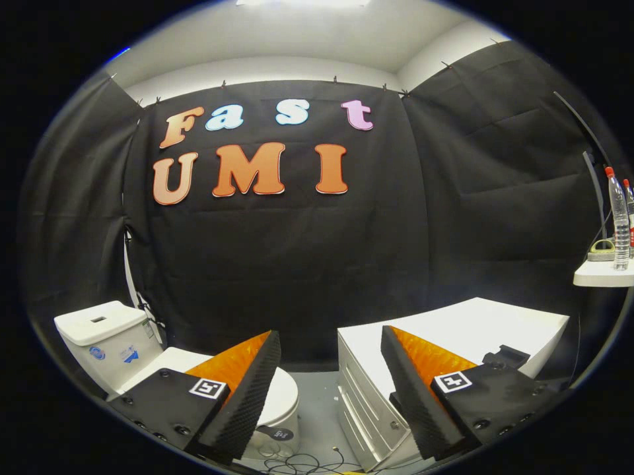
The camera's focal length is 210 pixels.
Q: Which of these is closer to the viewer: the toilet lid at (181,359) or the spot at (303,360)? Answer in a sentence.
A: It's the toilet lid at (181,359).
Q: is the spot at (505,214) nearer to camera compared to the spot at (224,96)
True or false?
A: true
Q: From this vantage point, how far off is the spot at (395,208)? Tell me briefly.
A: Around 1228 mm.
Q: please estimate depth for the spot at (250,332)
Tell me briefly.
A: 1229 mm from the camera.
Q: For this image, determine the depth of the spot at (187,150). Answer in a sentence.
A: The camera is 1143 mm from the spot at (187,150).
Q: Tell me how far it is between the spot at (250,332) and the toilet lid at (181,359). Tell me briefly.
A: About 687 mm.
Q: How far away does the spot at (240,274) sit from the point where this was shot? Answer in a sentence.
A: I'd say 1206 mm.
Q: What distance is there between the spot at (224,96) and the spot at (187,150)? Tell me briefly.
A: Looks like 562 mm.
